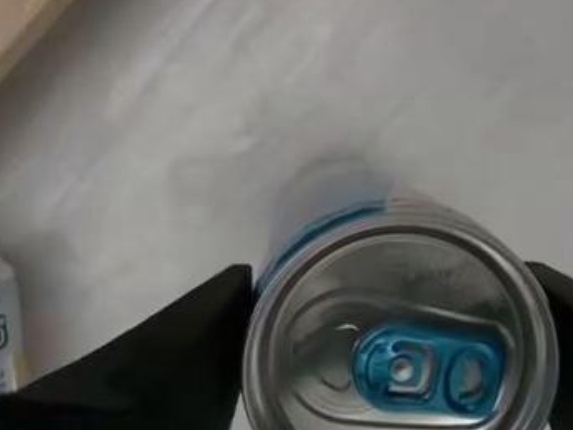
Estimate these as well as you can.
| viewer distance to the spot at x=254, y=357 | 91 mm. |
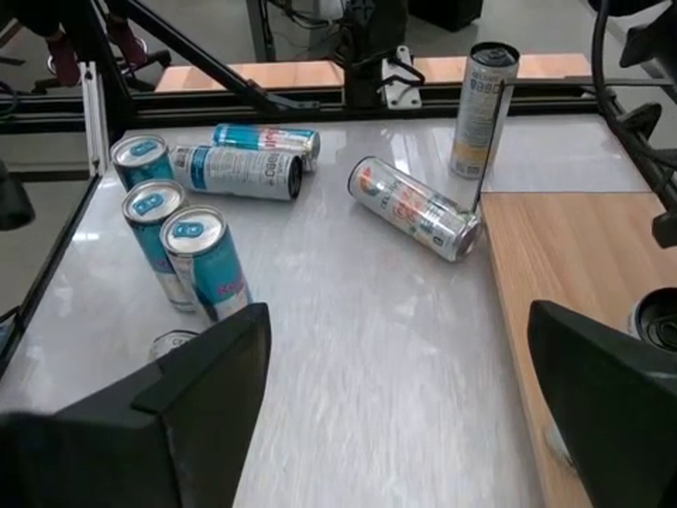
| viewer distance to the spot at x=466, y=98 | 519 mm. |
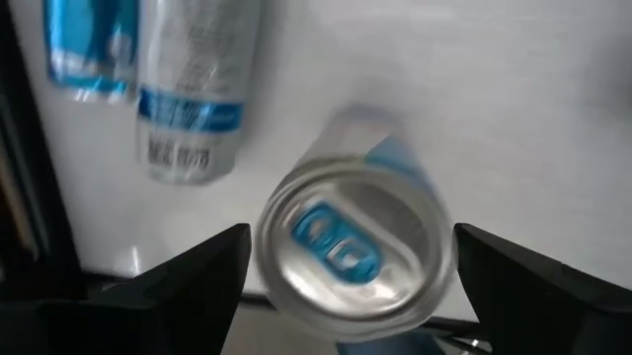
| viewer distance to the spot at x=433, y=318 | 250 mm. |
